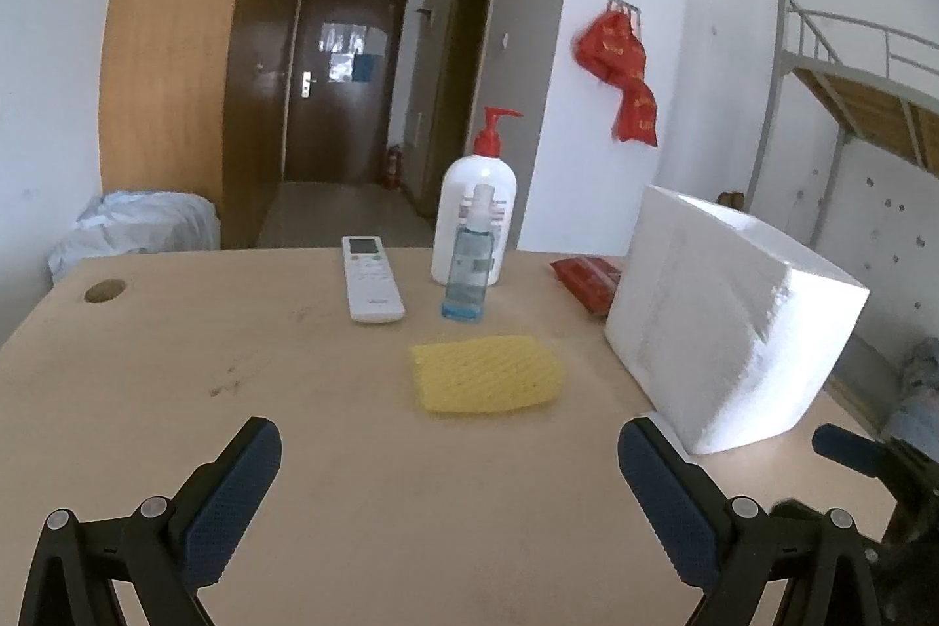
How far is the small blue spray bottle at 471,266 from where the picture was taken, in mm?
364 mm
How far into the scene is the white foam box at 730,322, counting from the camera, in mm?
223 mm
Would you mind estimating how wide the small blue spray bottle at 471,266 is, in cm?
3.7 cm
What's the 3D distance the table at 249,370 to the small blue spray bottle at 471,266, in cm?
21.0 cm
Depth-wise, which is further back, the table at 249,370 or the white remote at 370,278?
The white remote
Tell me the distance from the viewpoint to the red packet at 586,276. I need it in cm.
46.0 cm
